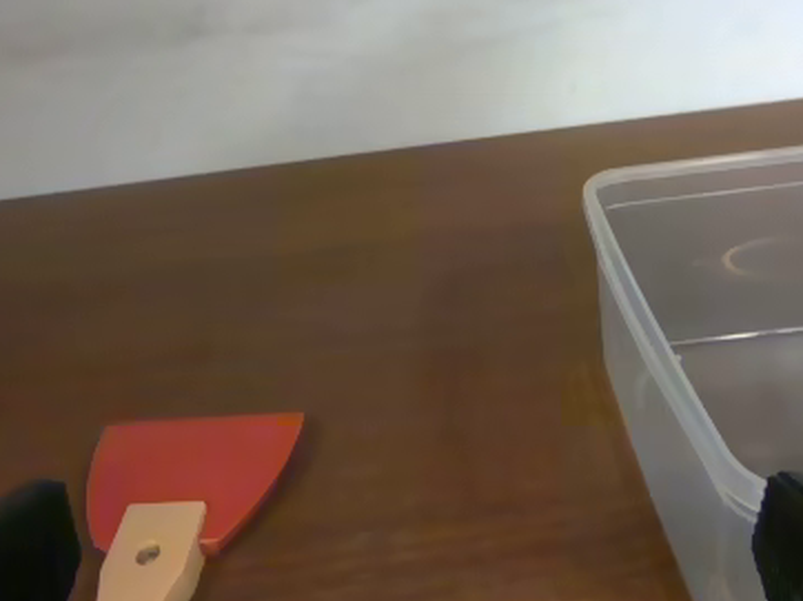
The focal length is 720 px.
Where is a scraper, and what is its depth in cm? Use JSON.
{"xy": [185, 471], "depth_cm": 31.2}
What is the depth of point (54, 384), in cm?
40.0
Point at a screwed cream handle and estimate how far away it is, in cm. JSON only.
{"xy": [156, 559], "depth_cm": 27.3}
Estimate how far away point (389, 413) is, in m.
0.350
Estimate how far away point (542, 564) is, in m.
0.272
